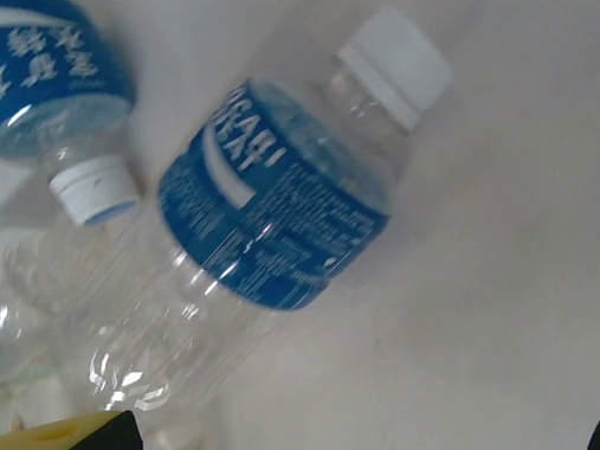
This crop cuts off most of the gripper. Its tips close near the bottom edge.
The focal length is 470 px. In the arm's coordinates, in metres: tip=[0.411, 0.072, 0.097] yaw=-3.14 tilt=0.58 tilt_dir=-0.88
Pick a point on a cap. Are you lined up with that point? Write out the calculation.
Cap: at (389, 56)
Spot straight below the gripper: (448, 356)
Offset right in the image ≈ -0.008 m
Offset up in the image ≈ 0.091 m
Image right, in the arm's axes = (cos(yaw), sin(yaw)) = (cos(-3.14), sin(-3.14)) = (-1.000, -0.002)
Image up, in the arm's axes = (-sin(yaw), cos(yaw)) = (0.002, -1.000)
Move = offset right × image right + offset up × image up = -0.008 × (-1.000, -0.002) + 0.091 × (0.002, -1.000) = (0.008, -0.091) m
New position = tip + move = (0.411, 0.072) + (0.008, -0.091) = (0.419, -0.019) m
Length of the move = √(0.008² + (-0.091)²) = 0.091 m
Lined up (within 0.02 m)? 0.091 ≥ 0.02, so no
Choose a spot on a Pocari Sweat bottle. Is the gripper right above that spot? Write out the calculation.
Pocari Sweat bottle: at (277, 193)
Spot straight below the gripper: (448, 356)
Offset right in the image ≈ -0.033 m
Offset up in the image ≈ 0.053 m
Image right, in the arm's axes = (cos(yaw), sin(yaw)) = (cos(-3.14), sin(-3.14)) = (-1.000, -0.002)
Image up, in the arm's axes = (-sin(yaw), cos(yaw)) = (0.002, -1.000)
Move = offset right × image right + offset up × image up = -0.033 × (-1.000, -0.002) + 0.053 × (0.002, -1.000) = (0.033, -0.053) m
New position = tip + move = (0.411, 0.072) + (0.033, -0.053) = (0.444, 0.019) m
Length of the move = √(0.033² + (-0.053)²) = 0.062 m
Lined up (within 0.02 m)? 0.062 ≥ 0.02, so no
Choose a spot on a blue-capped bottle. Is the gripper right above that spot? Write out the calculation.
Blue-capped bottle: at (56, 87)
Spot straight below the gripper: (448, 356)
Offset right in the image ≈ -0.145 m
Offset up in the image ≈ 0.101 m
Image right, in the arm's axes = (cos(yaw), sin(yaw)) = (cos(-3.14), sin(-3.14)) = (-1.000, -0.002)
Image up, in the arm's axes = (-sin(yaw), cos(yaw)) = (0.002, -1.000)
Move = offset right × image right + offset up × image up = -0.145 × (-1.000, -0.002) + 0.101 × (0.002, -1.000) = (0.145, -0.101) m
New position = tip + move = (0.411, 0.072) + (0.145, -0.101) = (0.556, -0.029) m
Length of the move = √(0.145² + (-0.101)²) = 0.177 m
Lined up (within 0.02 m)? 0.177 ≥ 0.02, so no
